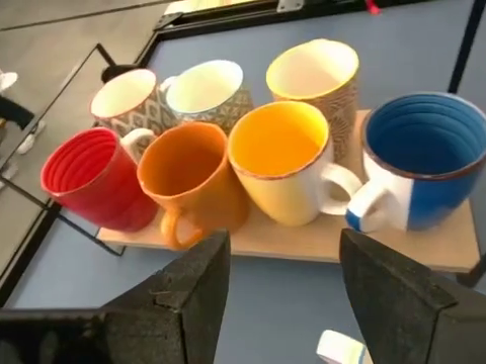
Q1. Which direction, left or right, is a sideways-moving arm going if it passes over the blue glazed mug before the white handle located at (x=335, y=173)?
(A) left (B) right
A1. A

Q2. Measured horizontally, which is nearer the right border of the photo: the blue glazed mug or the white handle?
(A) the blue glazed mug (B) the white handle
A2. A

